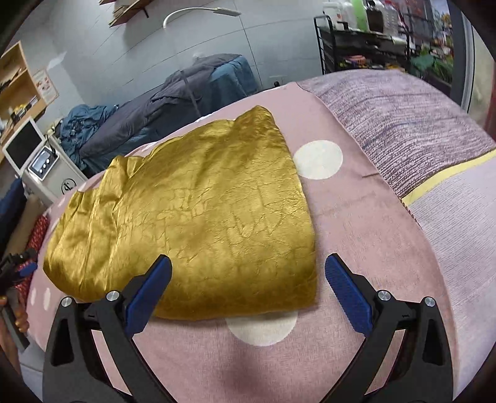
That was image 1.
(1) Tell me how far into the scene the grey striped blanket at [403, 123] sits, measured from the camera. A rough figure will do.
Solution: Roughly 16 cm.
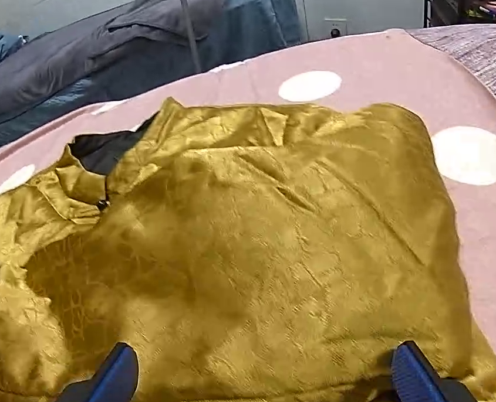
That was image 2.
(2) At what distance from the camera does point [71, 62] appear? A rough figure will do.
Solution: Roughly 87 cm.
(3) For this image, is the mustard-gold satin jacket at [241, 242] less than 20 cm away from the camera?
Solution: Yes.
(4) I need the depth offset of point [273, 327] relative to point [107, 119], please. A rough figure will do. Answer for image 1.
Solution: Roughly -121 cm.
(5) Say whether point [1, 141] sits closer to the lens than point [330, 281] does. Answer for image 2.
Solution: No.
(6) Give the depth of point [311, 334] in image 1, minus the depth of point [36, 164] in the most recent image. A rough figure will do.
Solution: -30 cm.
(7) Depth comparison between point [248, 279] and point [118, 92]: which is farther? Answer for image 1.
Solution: Point [118, 92].
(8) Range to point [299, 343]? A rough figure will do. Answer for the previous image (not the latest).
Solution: Roughly 12 cm.
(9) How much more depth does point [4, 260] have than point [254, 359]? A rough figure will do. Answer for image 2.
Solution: Roughly 14 cm.
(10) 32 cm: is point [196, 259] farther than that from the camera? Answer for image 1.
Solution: No.
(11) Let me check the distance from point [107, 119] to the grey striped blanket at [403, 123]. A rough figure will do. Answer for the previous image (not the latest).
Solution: Roughly 207 cm.
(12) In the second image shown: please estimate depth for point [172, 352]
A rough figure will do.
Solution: Roughly 13 cm.
